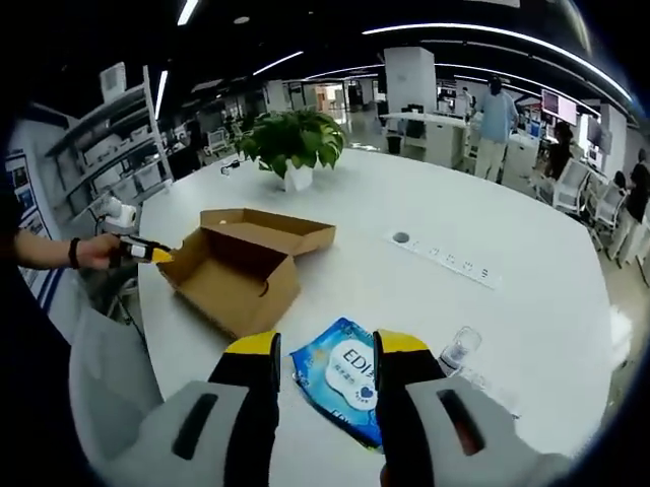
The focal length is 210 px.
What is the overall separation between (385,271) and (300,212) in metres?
0.333

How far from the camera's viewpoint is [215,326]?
13.46 inches

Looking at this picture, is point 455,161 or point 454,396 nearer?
point 454,396

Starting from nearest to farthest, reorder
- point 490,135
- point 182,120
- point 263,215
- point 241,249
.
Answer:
point 241,249
point 263,215
point 490,135
point 182,120

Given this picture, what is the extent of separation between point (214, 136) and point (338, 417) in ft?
19.172

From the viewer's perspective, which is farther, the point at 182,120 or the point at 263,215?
the point at 182,120

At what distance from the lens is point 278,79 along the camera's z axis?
4.755 metres

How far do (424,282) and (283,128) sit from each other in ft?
1.861

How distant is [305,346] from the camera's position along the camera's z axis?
0.839ft

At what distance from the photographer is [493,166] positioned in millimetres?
1753

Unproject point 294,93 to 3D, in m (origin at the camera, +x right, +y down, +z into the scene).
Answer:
(-0.918, -4.209, 5.091)

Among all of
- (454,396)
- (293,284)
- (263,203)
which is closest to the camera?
(454,396)

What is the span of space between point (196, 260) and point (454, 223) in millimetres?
674

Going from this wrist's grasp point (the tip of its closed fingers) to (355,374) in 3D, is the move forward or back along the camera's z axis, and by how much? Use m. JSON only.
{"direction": "forward", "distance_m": 0.097}

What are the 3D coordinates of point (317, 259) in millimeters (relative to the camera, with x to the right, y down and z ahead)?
(-18, 42, 461)

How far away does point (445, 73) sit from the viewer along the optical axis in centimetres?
353.9

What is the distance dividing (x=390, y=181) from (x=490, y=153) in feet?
6.441

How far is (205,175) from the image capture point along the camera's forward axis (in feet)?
4.189

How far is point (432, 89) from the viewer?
345.2cm

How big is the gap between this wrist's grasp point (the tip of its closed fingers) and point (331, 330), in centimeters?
16.9

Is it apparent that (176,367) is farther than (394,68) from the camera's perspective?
No

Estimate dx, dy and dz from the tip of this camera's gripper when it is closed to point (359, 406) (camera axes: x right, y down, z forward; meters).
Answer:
(0.027, 0.137, 0.063)

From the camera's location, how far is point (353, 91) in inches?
188.35

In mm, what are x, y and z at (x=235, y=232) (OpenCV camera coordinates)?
(-203, -16, 450)

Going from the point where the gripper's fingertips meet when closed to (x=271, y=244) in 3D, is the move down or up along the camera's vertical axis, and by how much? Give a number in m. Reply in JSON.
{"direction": "up", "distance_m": 0.048}

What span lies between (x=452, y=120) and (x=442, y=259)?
331.9 centimetres

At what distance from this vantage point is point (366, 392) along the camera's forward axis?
204mm
